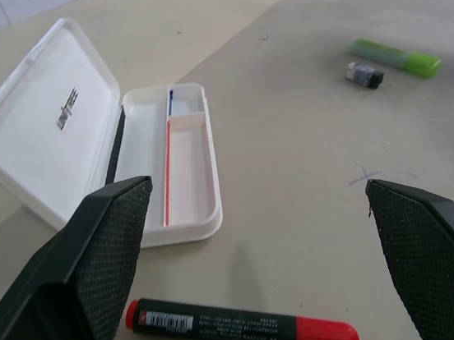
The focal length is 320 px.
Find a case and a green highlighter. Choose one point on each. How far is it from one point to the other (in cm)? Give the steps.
Case: at (58, 136), depth ≈ 21.2 cm
Green highlighter: at (422, 64), depth ≈ 37.6 cm
Difference across the image ≈ 35.0 cm
Depth difference = 37.6 - 21.2 = 16.4 cm
Straight-line distance = sqrt(difference across the image^2 + depth difference^2) = sqrt(35.0^2 + 16.4^2) = 38.7 cm
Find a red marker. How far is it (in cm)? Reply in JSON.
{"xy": [301, 335], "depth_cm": 16.1}
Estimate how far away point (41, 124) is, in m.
0.198
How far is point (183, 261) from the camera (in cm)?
20.6
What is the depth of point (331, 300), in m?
0.182
